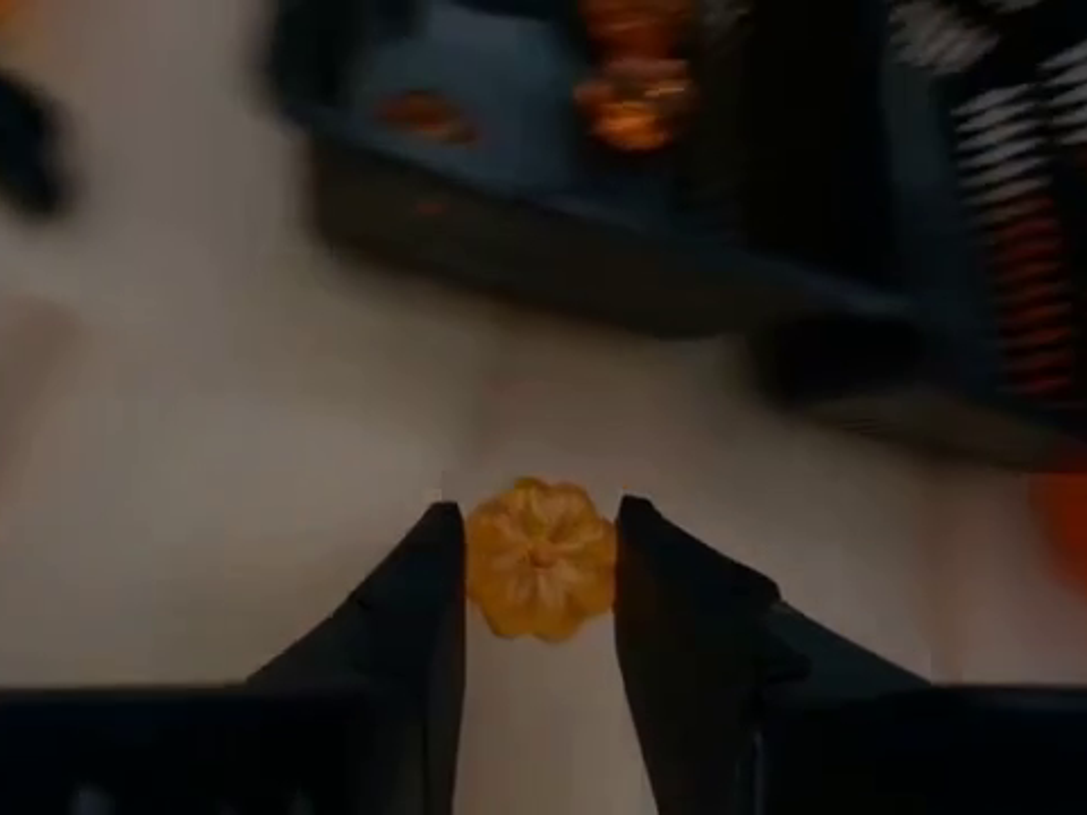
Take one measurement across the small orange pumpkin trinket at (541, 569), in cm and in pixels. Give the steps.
Actual size: about 2.3 cm
Edges: (541, 481), (541, 639)
Size in the image = 639 - 481 = 158 px
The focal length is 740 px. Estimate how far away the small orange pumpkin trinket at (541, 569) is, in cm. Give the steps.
Depth = focal length * actual size / size in the image = 740 * 2.3 / 158 = 10.8 cm
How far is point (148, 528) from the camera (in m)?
0.121
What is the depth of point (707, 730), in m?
0.070
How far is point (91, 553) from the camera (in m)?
0.117
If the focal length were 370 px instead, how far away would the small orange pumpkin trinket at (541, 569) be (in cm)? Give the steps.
Depth = focal length * actual size / size in the image = 370 * 2.3 / 158 = 5.4 cm
